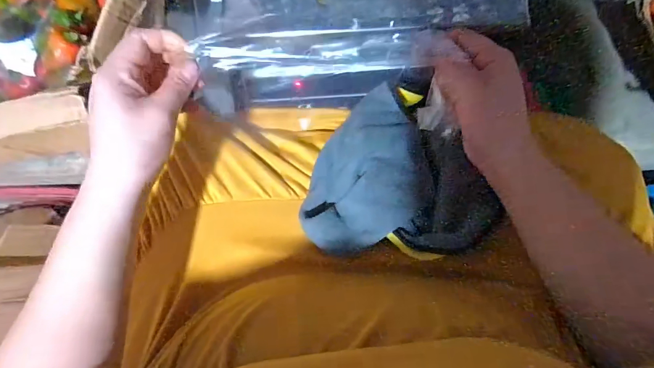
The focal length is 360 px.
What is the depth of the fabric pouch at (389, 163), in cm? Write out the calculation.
Edge pixels: (374, 87), (459, 253)
True span: about 19.0 cm
Span in the image = sqrt((459 - 374)^2 + (253 - 87)^2) = 186 px
Depth = focal length * true span / span in the image = 360 * 19.0 / 186 = 36.8 cm
